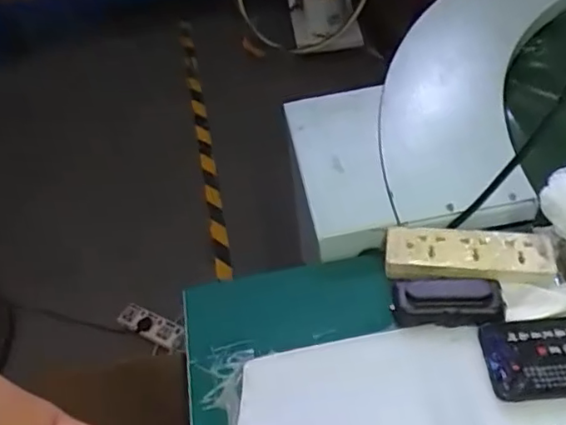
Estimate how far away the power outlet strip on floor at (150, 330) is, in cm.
152.1
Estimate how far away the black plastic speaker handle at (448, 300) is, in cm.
57.0
